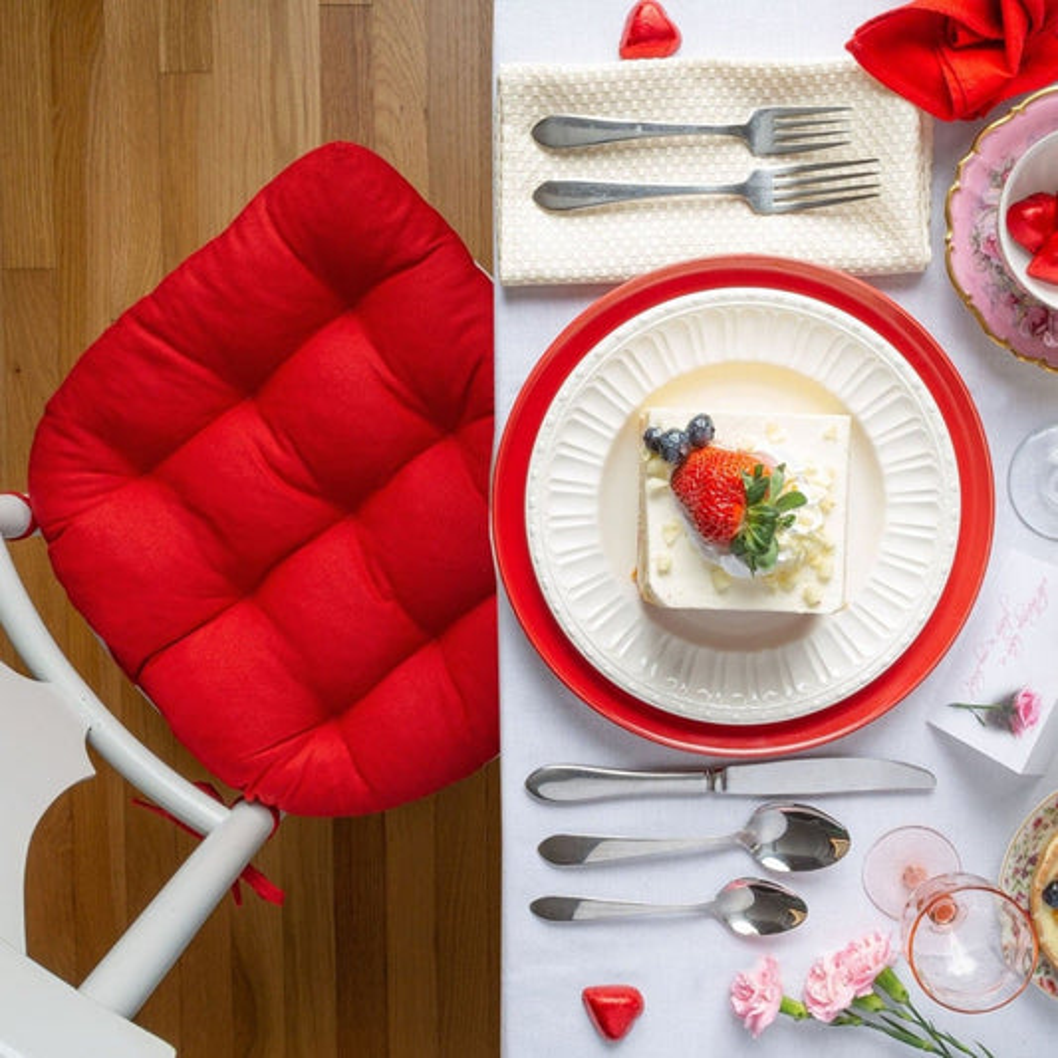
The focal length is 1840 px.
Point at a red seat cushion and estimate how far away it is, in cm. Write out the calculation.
Pixel: (292, 495)
Edges: (292, 167), (304, 810)
Size in the image = sqrt((304 - 292)^2 + (810 - 167)^2) = 643 px
Actual size: about 43.7 cm
Distance = focal length * actual size / size in the image = 1840 * 43.7 / 643 = 125.1 cm
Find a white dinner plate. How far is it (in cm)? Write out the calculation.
Pixel: (741, 378)
Edges: (665, 711), (812, 298)
Size in the image = sqrt((812 - 665)^2 + (711 - 298)^2) = 438 px
Actual size: about 24.7 cm
Distance = focal length * actual size / size in the image = 1840 * 24.7 / 438 = 103.8 cm
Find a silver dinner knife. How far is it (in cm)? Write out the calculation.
Pixel: (733, 781)
Edges: (527, 785), (931, 773)
Size in the image = sqrt((931 - 527)^2 + (785 - 773)^2) = 404 px
Actual size: about 23.3 cm
Distance = focal length * actual size / size in the image = 1840 * 23.3 / 404 = 106.1 cm
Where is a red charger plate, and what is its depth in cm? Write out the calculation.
Pixel: (957, 574)
Edges: (517, 614), (969, 396)
Size in the image = sqrt((969 - 517)^2 + (614 - 396)^2) = 502 px
Actual size: about 28.4 cm
Distance = focal length * actual size / size in the image = 1840 * 28.4 / 502 = 104.1 cm
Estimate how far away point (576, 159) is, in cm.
103.6
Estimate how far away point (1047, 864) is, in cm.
103.6
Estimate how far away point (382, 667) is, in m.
1.263
